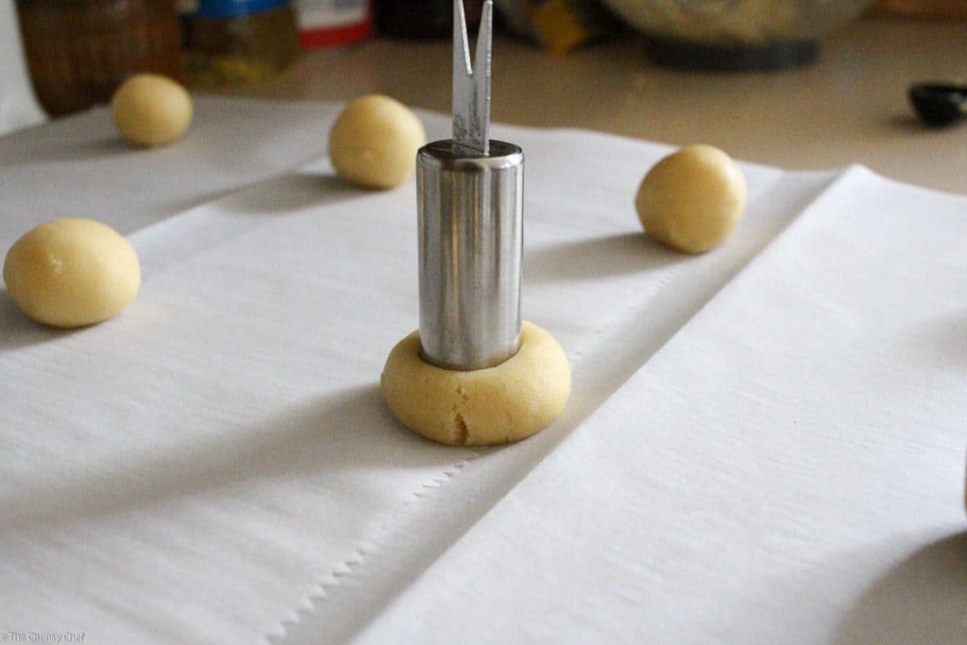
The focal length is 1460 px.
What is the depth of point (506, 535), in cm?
27.7
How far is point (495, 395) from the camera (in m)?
0.30
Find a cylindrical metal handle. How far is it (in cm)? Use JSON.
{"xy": [469, 253], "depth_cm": 29.0}
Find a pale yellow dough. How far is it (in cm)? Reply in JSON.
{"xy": [479, 393], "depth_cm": 30.3}
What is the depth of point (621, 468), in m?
0.30
